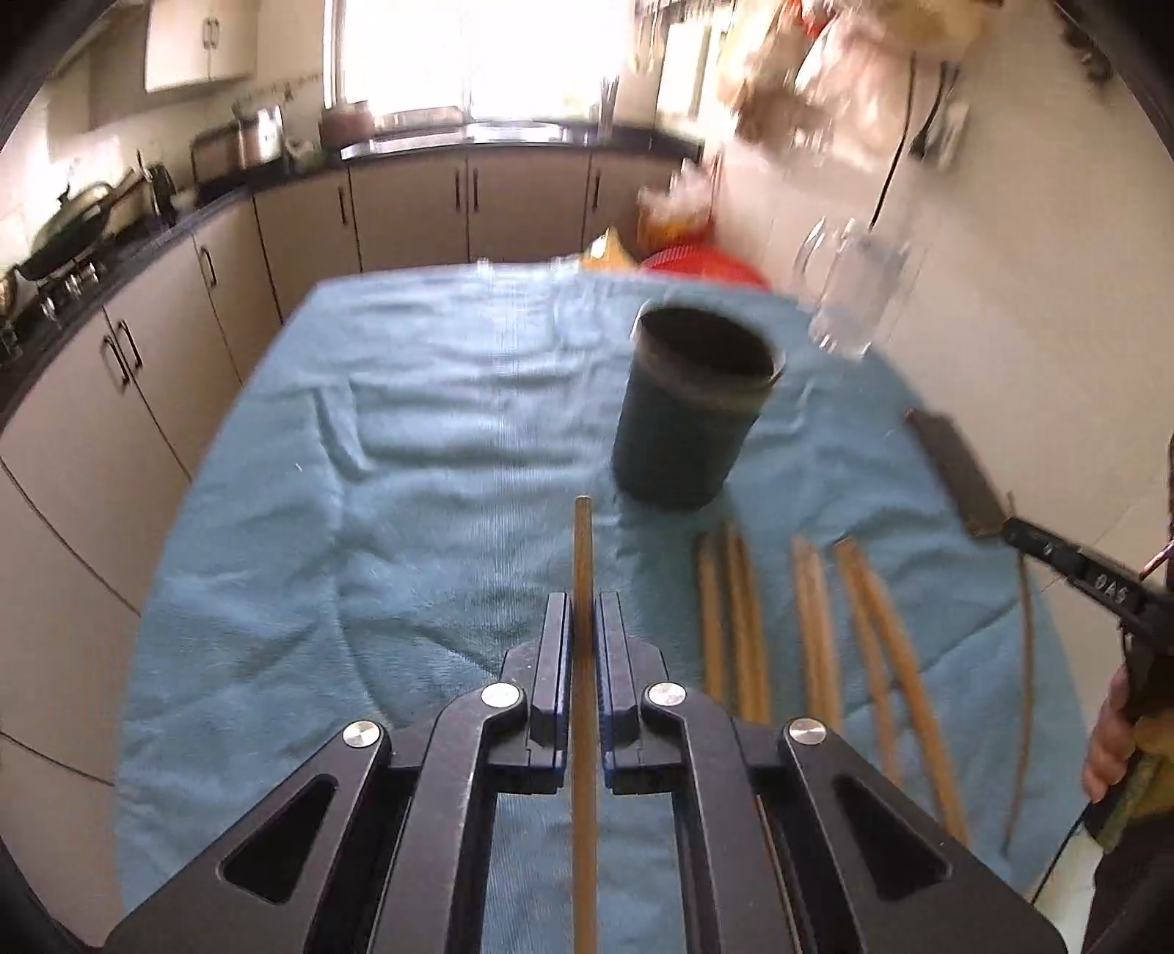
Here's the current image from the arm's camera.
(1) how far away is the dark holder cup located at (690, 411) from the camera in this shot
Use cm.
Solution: approx. 21.5 cm
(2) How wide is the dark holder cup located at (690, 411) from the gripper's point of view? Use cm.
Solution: approx. 7.2 cm
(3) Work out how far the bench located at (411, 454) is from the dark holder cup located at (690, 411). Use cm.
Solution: approx. 17.9 cm
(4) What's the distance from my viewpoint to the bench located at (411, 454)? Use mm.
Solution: approx. 281 mm
